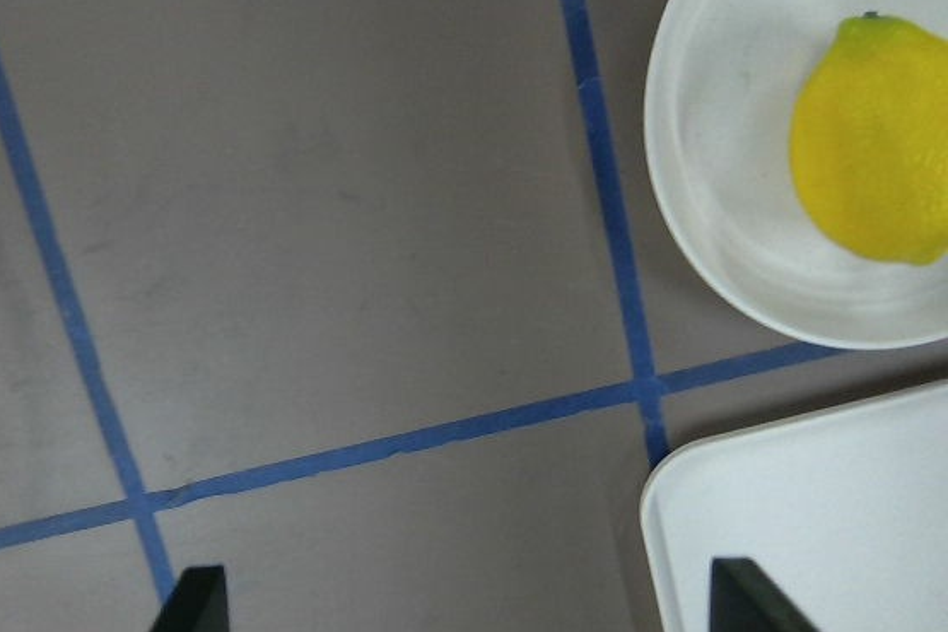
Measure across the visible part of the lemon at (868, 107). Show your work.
Real span: about 8.8 cm
Endpoints: (868, 14), (868, 257)
Span in pixels = 257 - 14 = 243 px
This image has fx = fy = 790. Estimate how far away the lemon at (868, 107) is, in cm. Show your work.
Distance = focal length * real span / span in pixels = 790 * 8.8 / 243 = 28.6 cm
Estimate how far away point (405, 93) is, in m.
0.325
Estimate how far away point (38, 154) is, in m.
0.331
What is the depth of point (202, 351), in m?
0.350
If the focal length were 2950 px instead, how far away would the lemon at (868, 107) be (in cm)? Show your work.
Distance = focal length * real span / span in pixels = 2950 * 8.8 / 243 = 106.8 cm
